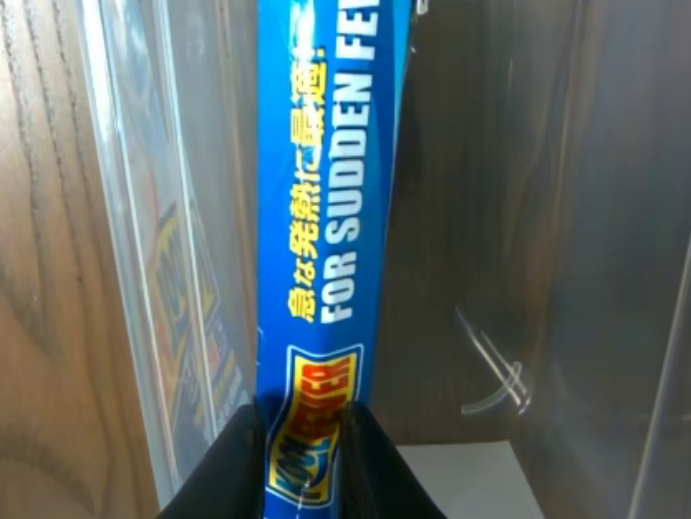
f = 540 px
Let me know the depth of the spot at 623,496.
25.6 cm
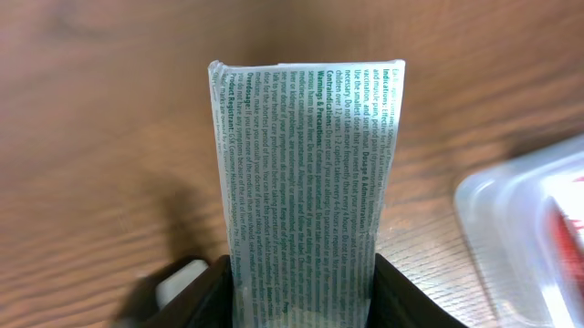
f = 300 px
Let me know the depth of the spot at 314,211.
7.8 cm
